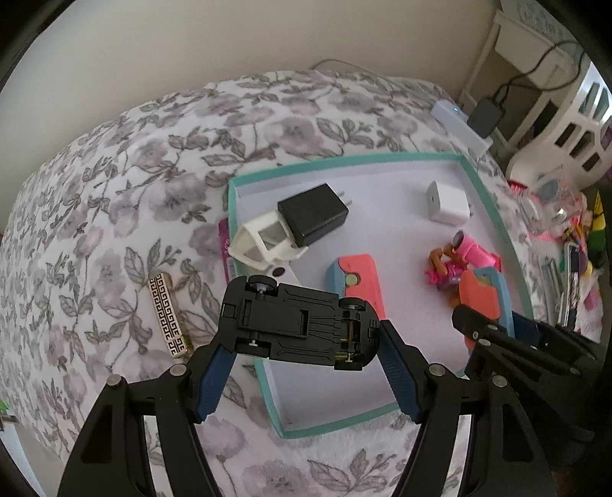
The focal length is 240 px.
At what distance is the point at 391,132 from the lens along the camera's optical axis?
0.921 ft

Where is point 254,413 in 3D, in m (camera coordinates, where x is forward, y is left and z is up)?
(0.172, 0.044, -0.132)

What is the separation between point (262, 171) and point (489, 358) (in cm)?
22.6

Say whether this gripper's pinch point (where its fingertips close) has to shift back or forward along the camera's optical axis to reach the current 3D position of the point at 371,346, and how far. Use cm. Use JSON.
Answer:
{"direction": "back", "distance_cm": 2.4}

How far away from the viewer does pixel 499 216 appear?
0.209m

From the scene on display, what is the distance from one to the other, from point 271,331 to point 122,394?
0.067 metres

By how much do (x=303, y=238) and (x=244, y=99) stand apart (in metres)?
0.280

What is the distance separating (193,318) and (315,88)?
0.381 m

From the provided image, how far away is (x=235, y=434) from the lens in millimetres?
164

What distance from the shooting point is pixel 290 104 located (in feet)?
0.965

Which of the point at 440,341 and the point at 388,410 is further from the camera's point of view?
the point at 440,341

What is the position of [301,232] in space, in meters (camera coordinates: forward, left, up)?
(0.191, 0.003, 0.024)

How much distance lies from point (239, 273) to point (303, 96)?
301 mm

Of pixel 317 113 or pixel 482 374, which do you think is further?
pixel 317 113

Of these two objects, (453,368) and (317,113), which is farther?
(317,113)

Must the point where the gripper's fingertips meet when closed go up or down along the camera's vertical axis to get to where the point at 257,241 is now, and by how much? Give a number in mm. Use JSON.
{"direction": "up", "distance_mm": 50}

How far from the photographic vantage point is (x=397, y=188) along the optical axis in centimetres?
24.5

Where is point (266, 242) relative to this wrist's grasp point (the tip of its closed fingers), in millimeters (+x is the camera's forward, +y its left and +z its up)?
(49, 30, 50)

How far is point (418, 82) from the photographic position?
0.347 metres

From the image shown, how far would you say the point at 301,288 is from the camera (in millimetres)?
107

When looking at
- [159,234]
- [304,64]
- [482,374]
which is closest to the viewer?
[482,374]

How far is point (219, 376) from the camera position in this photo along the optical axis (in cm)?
8.5

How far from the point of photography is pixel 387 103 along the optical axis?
1.006ft

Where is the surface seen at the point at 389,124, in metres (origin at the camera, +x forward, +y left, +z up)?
(0.286, -0.124, 0.202)

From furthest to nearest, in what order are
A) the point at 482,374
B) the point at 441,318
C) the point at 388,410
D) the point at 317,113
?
the point at 317,113
the point at 441,318
the point at 388,410
the point at 482,374

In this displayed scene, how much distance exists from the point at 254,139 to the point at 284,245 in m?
0.168

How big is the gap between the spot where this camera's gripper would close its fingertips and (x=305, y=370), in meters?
0.077
